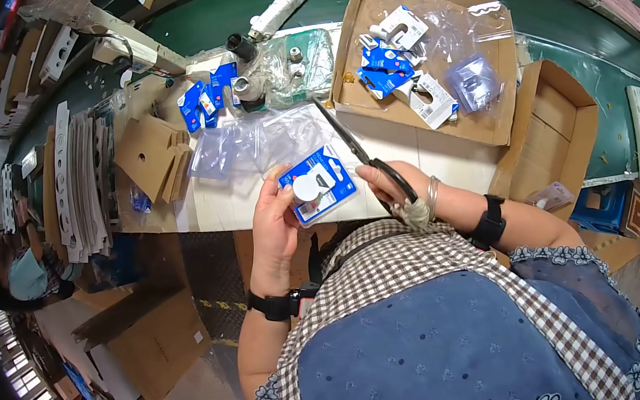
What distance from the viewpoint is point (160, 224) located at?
1.824 feet

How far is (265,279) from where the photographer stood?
13.04 inches

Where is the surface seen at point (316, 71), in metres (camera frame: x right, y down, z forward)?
(-0.012, -0.248, 0.453)

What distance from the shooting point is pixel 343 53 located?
0.42 metres

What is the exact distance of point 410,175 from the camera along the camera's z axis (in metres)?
0.30

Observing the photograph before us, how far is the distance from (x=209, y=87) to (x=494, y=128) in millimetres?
610

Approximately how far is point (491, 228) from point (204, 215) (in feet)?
1.78

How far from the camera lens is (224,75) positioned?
17.42 inches

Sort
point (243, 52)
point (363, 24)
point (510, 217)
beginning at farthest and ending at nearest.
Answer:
point (363, 24) → point (243, 52) → point (510, 217)

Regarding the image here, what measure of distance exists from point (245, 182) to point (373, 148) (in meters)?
0.26

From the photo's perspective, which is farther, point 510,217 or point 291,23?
point 291,23

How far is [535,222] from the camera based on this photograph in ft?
0.78

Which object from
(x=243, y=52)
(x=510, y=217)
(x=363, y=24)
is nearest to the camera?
(x=510, y=217)

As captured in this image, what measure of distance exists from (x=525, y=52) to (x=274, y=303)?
0.75 m

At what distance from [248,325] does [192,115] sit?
0.43 metres

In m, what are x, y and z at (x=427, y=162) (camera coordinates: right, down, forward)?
(0.207, -0.072, 0.463)

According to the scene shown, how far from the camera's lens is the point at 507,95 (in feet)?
1.27

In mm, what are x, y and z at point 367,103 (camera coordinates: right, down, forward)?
(88, -185, 463)

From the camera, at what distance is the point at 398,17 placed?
15.17 inches

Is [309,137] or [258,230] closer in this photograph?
[258,230]

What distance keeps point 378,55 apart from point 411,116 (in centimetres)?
13.6

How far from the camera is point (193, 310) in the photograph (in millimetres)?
1321
